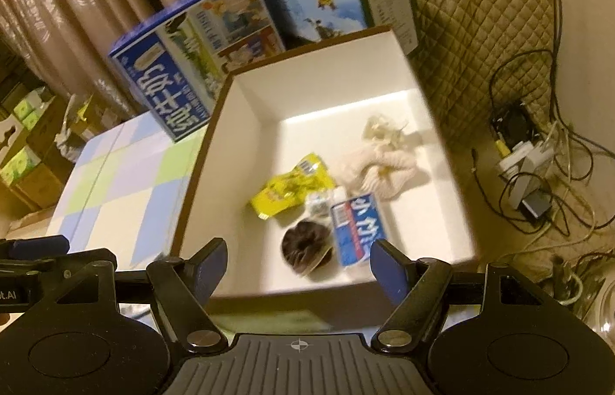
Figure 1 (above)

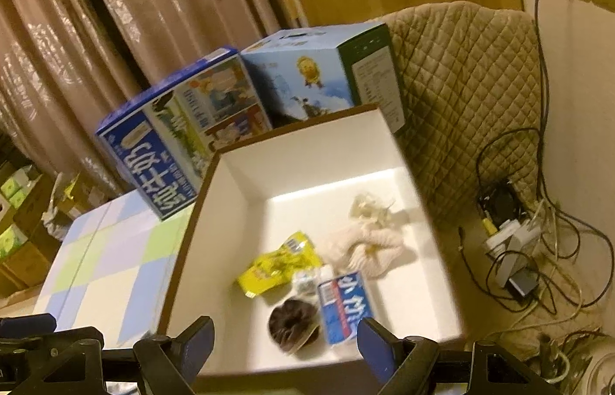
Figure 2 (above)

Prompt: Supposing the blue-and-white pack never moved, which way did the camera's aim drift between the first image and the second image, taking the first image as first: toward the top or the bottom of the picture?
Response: The top.

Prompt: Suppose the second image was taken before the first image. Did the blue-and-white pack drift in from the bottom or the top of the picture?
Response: The bottom.

